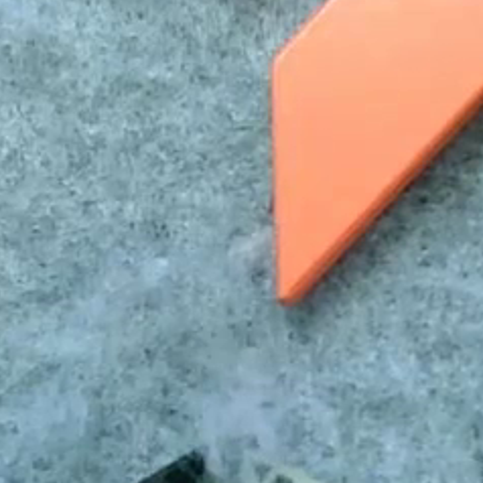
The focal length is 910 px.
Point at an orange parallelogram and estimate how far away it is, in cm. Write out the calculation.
Location: (398, 57)
Edge pixels: (325, 4), (460, 127)
Size in the image = sqrt((460 - 325)^2 + (127 - 4)^2) = 183 px
Real size ≈ 2.6 cm
Distance = focal length * real size / size in the image = 910 * 2.6 / 183 = 12.9 cm
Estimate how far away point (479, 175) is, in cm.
13.4
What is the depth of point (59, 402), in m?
0.14
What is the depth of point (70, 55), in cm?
14.3
